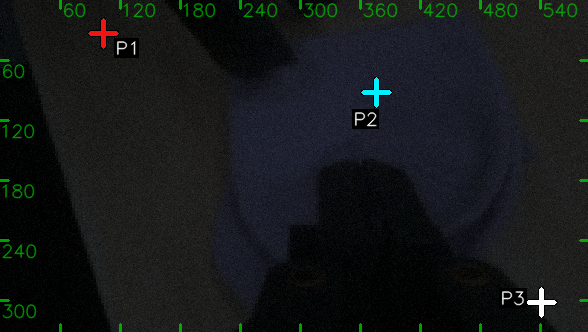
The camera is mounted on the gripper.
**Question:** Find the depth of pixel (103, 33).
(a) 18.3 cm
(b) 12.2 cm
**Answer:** (a) 18.3 cm

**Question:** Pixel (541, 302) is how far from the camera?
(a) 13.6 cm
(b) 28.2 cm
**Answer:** (a) 13.6 cm

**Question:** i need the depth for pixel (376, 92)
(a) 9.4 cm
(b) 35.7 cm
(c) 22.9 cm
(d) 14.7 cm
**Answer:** (d) 14.7 cm

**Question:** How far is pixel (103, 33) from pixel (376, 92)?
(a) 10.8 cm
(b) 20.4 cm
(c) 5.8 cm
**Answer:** (a) 10.8 cm

